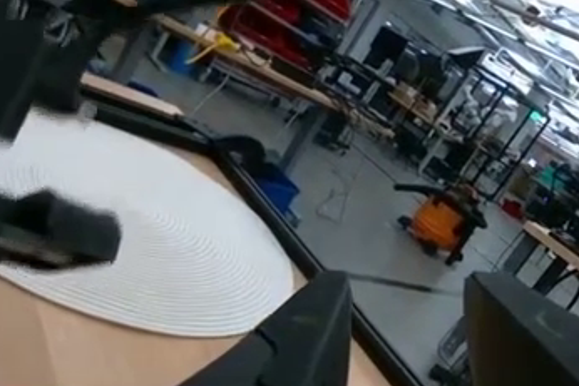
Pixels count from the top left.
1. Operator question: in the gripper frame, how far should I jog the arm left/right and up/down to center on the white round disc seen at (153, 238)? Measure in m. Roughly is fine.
left: 0.20 meters and down: 0.16 meters
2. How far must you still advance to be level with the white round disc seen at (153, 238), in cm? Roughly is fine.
around 36 centimeters
